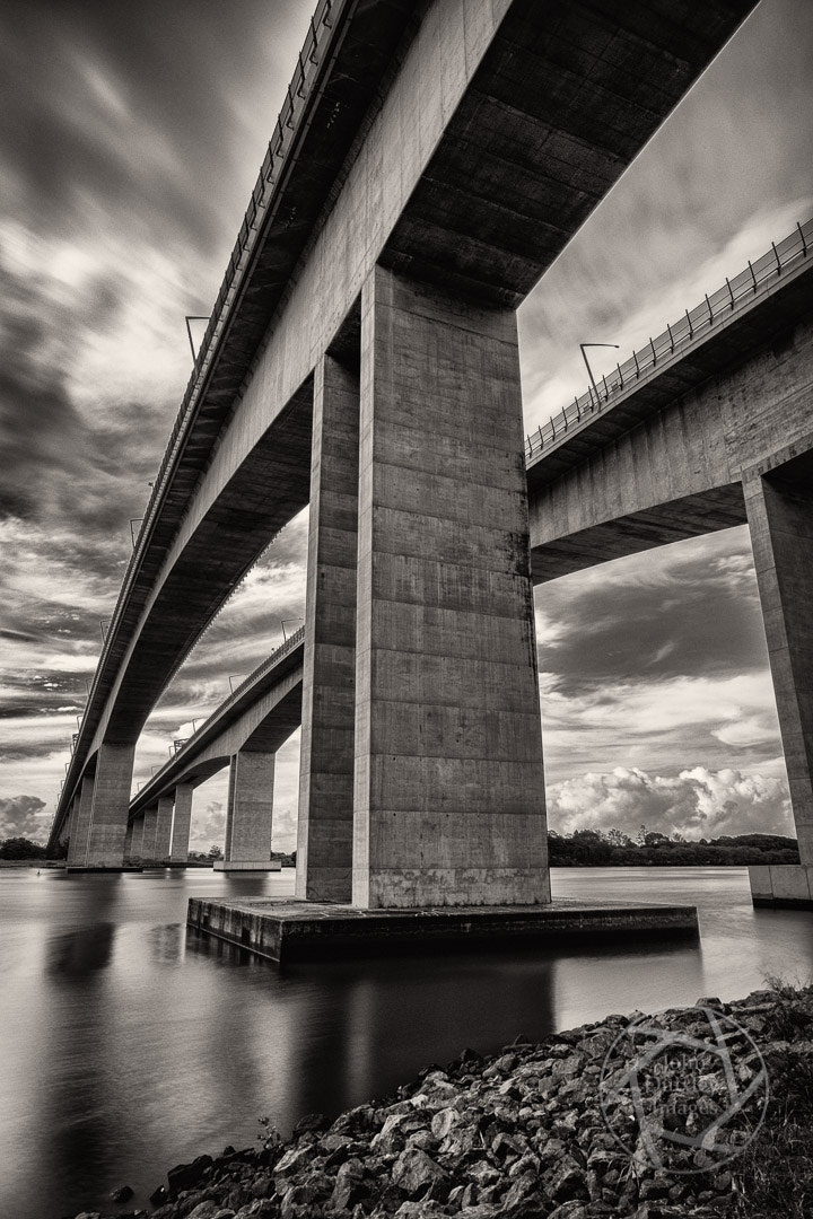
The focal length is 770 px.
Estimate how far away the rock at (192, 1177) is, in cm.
367.6
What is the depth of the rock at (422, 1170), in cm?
335.7
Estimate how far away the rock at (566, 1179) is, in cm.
317.6
